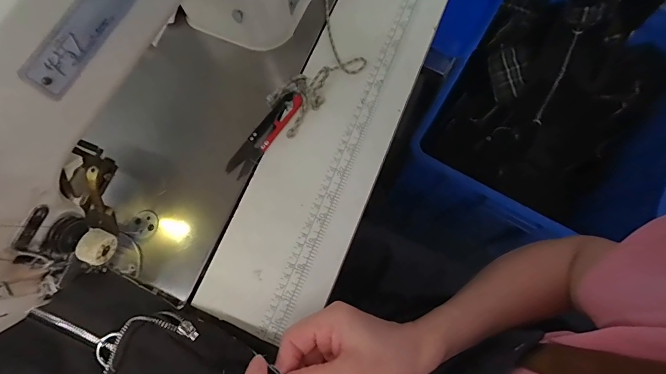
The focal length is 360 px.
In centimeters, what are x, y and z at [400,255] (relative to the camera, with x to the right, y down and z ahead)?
(9.0, 9.1, 48.1)

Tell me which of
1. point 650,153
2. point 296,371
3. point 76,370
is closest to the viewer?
point 296,371

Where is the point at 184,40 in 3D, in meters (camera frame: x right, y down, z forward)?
(-0.172, -0.170, 0.420)

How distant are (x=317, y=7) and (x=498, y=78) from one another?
71.3 cm

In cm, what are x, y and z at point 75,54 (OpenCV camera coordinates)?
(-12.9, -6.7, 18.2)

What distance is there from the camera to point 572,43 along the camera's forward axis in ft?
3.586

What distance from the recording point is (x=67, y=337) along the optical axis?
0.319 meters

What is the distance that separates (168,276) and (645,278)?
1.486ft

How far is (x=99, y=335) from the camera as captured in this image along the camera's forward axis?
32.3cm

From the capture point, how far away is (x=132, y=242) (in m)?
0.342

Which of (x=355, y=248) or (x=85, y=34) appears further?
(x=355, y=248)

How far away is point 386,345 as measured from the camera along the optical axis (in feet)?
0.911

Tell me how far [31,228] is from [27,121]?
0.064 metres

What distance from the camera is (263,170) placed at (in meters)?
0.360

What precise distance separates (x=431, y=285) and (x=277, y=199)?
240mm

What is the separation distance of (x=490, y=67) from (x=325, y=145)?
2.536ft

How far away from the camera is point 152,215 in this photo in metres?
0.353

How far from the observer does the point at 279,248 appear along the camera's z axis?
0.343m

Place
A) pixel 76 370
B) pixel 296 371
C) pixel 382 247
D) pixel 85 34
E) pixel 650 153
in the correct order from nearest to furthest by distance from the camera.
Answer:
1. pixel 85 34
2. pixel 296 371
3. pixel 76 370
4. pixel 382 247
5. pixel 650 153

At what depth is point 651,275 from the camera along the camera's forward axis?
25.6 cm

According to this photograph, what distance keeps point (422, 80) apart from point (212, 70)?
1.474 ft

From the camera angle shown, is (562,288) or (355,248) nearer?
(562,288)

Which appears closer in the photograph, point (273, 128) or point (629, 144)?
point (273, 128)
